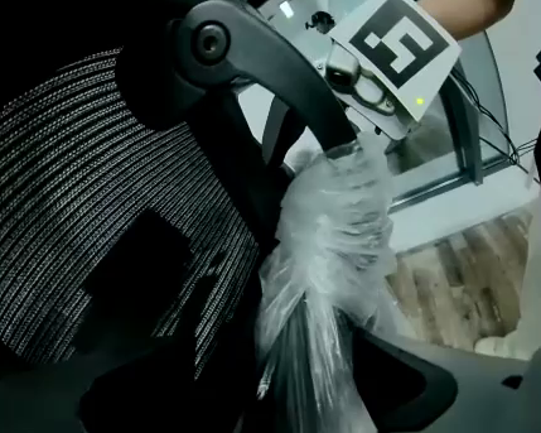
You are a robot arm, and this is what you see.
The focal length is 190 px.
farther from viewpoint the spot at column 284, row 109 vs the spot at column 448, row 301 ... the spot at column 448, row 301
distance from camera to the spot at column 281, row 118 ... 0.175 metres
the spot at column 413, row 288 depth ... 0.910 metres
